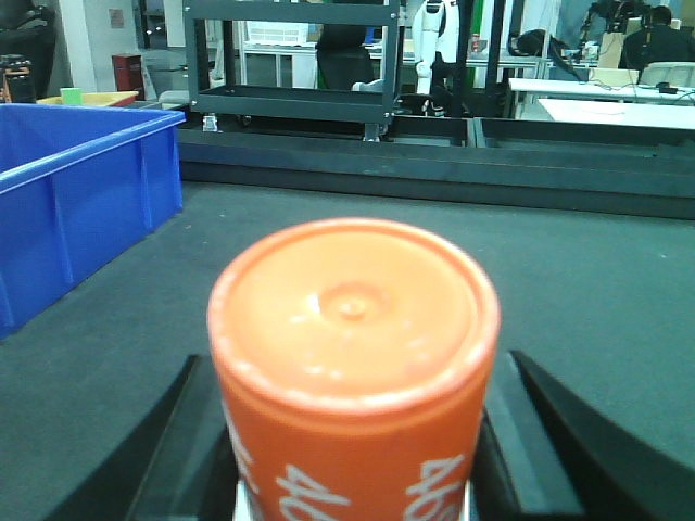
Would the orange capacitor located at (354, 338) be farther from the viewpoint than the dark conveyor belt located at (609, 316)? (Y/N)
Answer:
N.
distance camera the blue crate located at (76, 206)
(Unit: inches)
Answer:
26.3
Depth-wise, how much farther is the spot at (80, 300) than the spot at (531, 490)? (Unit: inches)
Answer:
23.1
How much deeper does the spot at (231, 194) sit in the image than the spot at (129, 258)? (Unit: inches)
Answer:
10.5
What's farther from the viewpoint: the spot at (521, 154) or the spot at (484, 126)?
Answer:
spot at (484, 126)
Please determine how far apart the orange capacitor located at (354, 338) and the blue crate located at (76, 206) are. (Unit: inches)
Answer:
26.6
